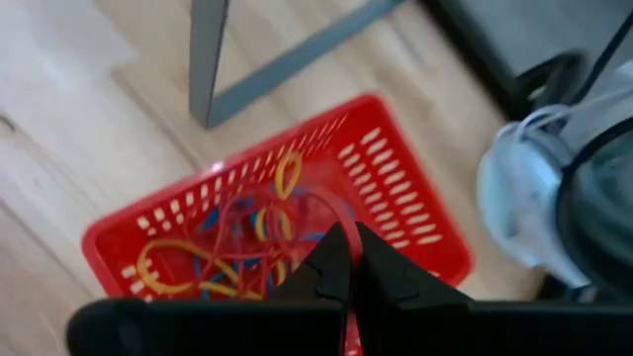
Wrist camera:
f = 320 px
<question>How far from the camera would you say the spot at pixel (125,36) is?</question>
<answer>18.9 cm</answer>
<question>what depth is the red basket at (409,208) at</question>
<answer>19.2 cm</answer>
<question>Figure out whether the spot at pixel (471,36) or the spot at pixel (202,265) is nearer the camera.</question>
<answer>the spot at pixel (202,265)</answer>
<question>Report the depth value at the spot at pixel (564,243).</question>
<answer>17.5 cm</answer>
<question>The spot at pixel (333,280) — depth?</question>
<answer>6.5 cm</answer>
